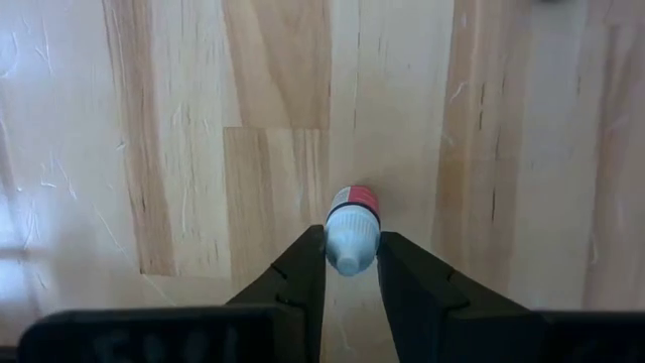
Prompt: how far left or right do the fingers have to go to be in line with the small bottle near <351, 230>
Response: Left: 0.2 centimetres.

